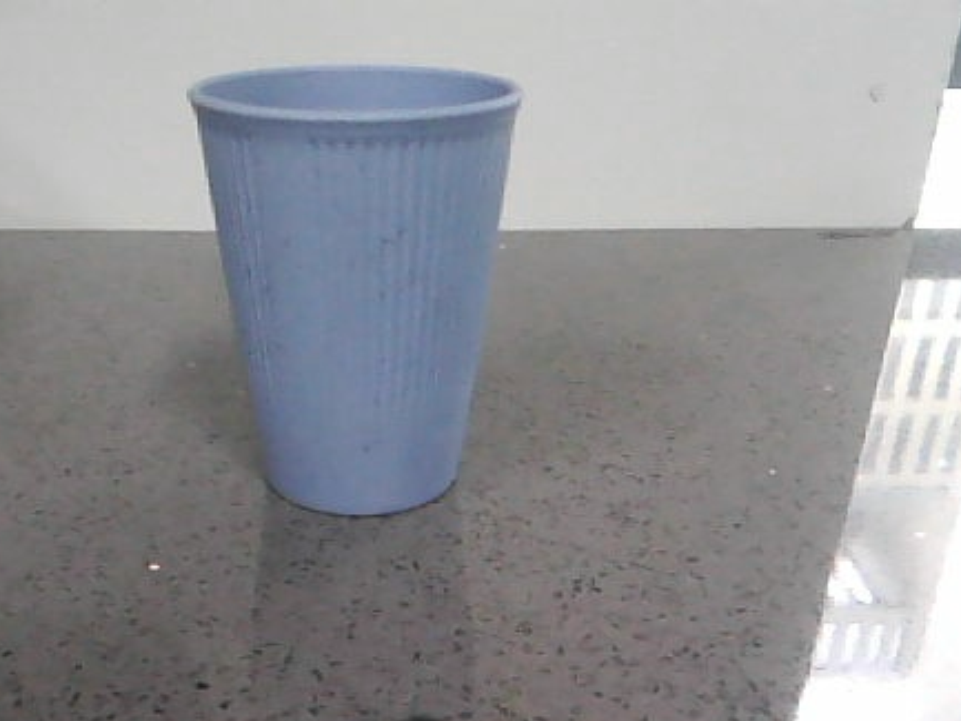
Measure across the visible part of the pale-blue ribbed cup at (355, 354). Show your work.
Real size ≈ 12.4 cm
Opposite edges: (355, 65), (355, 515)
Size in pixels = 515 - 65 = 450 px
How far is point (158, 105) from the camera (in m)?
0.529
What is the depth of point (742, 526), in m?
0.297
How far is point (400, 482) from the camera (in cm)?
29.2
